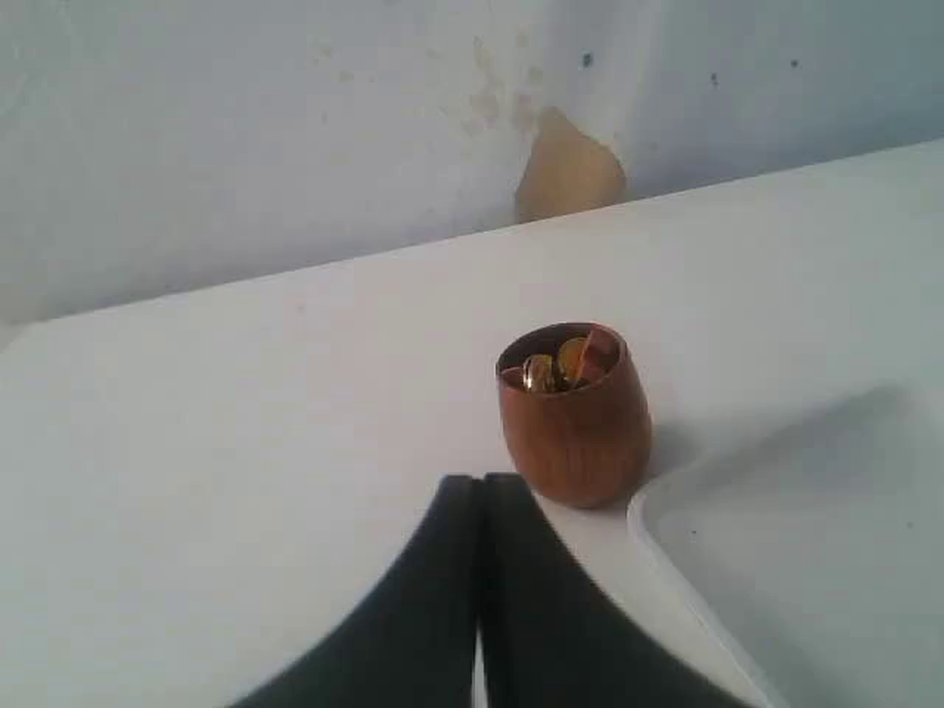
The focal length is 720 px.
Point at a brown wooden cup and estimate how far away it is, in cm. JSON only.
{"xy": [573, 415], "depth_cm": 33.4}
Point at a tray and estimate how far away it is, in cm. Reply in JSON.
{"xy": [811, 546], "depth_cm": 31.7}
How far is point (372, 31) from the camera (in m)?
0.683
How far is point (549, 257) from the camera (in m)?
0.652
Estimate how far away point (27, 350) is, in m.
0.750
